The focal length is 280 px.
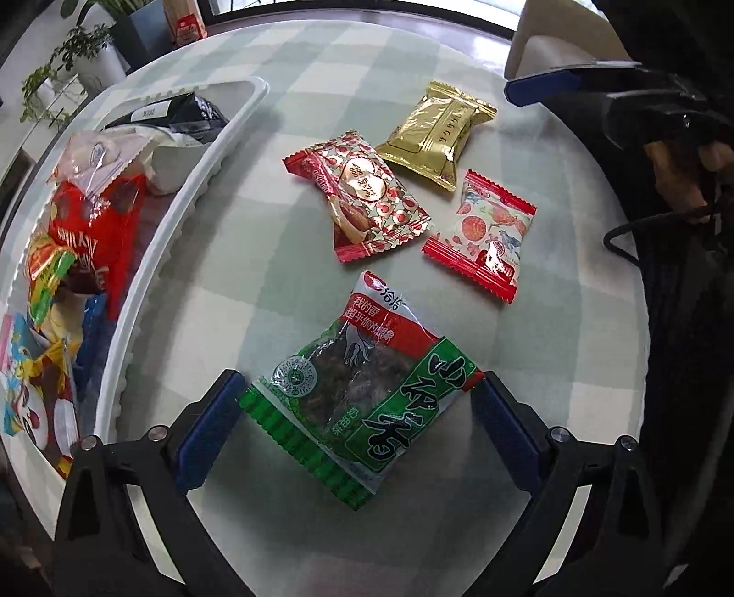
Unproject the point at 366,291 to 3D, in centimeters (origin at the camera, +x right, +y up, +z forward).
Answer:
(0.3, 0.1, 11.1)

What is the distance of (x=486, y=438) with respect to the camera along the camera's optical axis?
10.5 cm

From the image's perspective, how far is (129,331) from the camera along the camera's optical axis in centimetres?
9.6

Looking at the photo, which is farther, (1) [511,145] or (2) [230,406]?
(1) [511,145]

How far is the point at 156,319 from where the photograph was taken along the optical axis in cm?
11.8

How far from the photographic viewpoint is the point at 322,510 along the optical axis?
0.315ft

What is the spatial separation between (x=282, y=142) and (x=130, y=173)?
0.307 ft

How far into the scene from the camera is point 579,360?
11.4cm

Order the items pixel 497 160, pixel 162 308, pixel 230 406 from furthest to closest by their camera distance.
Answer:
pixel 497 160, pixel 162 308, pixel 230 406

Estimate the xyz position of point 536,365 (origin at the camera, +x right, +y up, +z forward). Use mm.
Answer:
(86, -34, 115)

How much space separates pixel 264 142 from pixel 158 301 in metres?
0.114

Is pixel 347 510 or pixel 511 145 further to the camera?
pixel 511 145

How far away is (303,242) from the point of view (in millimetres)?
132

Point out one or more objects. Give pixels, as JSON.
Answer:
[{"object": "white tray", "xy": [215, 161]}]

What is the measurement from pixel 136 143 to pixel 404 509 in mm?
219

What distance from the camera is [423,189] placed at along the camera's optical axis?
140 mm

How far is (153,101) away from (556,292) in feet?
1.022

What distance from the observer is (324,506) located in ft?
0.318
